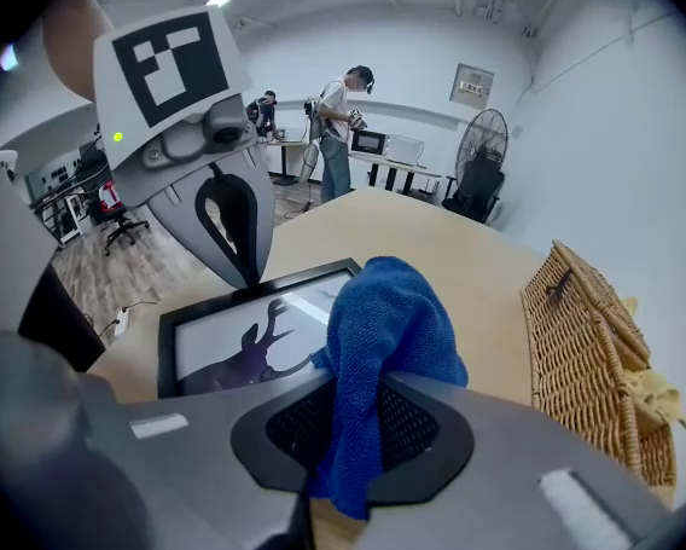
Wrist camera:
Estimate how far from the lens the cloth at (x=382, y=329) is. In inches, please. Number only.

3.7

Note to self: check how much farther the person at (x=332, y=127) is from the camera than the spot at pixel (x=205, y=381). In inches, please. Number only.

49.8

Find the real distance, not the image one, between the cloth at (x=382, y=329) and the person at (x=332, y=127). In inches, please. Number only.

72.5

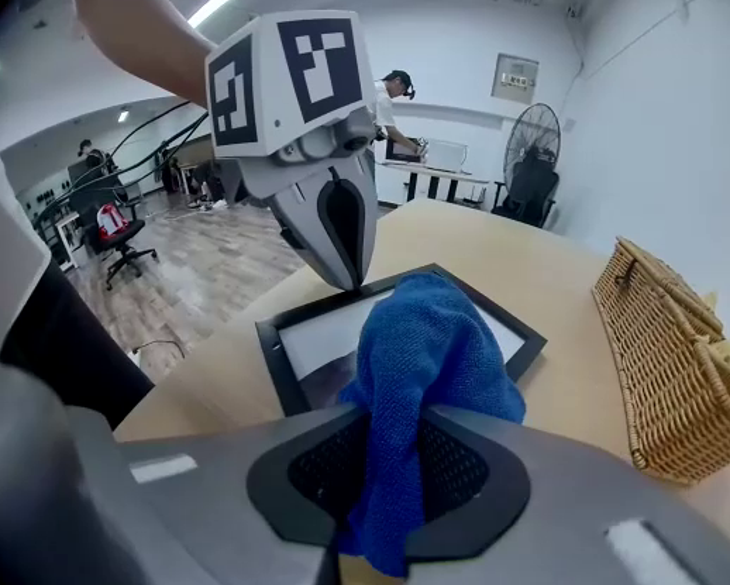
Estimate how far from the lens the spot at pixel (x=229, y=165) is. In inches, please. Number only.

4.3

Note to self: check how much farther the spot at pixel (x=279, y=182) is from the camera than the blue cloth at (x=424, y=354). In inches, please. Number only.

1.2

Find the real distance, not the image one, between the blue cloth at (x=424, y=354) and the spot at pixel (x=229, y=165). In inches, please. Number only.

6.1

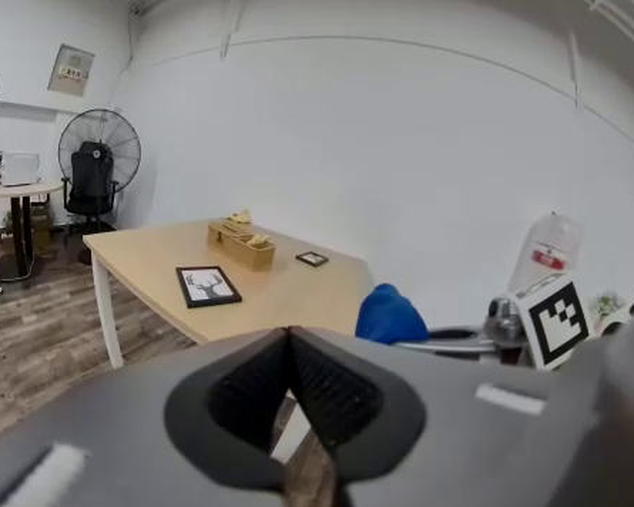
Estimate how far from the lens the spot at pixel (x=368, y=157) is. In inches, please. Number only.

45.4

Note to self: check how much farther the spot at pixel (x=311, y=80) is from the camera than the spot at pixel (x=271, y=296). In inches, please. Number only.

18.8

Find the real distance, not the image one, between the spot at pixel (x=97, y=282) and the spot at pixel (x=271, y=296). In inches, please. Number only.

28.7

